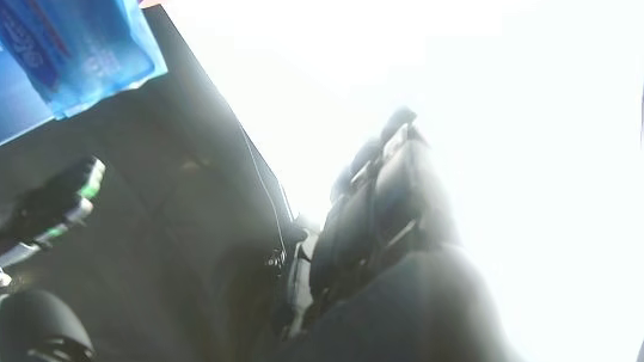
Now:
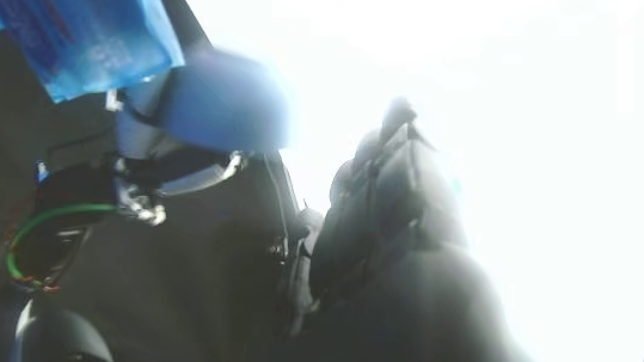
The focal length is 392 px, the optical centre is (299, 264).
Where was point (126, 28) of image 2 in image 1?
[114, 39]
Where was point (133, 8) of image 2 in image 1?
[120, 23]
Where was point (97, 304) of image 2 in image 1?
[100, 327]
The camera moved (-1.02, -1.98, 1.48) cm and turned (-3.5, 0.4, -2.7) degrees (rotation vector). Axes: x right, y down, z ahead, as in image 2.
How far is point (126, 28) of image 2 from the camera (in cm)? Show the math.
In image 1: (114, 39)
Lens distortion: small
Corrected for the turn = (114, 39) rotated by (3.5, -0.4, 2.7) degrees = (115, -4)
Disparity in y = -4 - 28 = -32 px
Pixels from centre = -4 - 264 = -268 px
Depth = (focal length * move down - pixels from centre * move ahead) / disparity = (392 * (-1.98) - (-268) * 1.48) / (-32) = (-776.16 - (-396.64)) / (-32) = -379.52 / (-32) = 11.9 cm
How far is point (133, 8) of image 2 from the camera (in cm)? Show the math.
In image 1: (120, 23)
Lens distortion: small
Corrected for the turn = (120, 23) rotated by (3.5, -0.4, 2.7) degrees = (122, -21)
Disparity in y = -21 - 8 = -29 px
Pixels from centre = -21 - 264 = -285 px
Depth = (focal length * move down - pixels from centre * move ahead) / disparity = (392 * (-1.98) - (-285) * 1.48) / (-29) = (-776.16 - (-421.8)) / (-29) = -354.36 / (-29) = 12.2 cm
